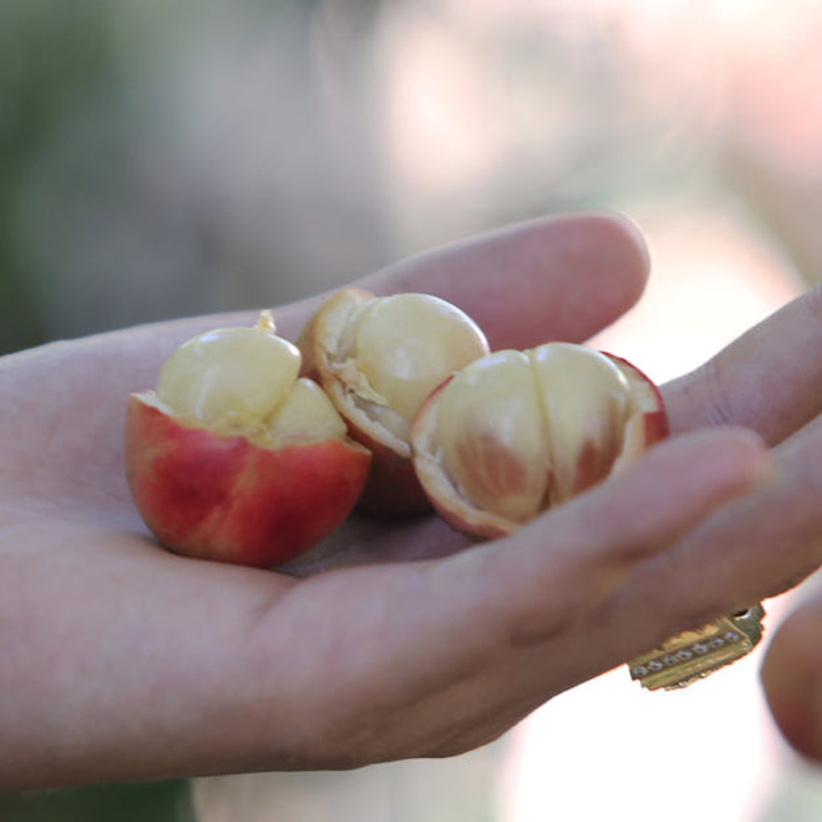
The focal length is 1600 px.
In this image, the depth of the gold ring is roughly 19.8 cm.
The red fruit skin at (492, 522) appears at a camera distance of 19.5 cm.
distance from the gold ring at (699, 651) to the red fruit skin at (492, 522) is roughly 3.0 cm
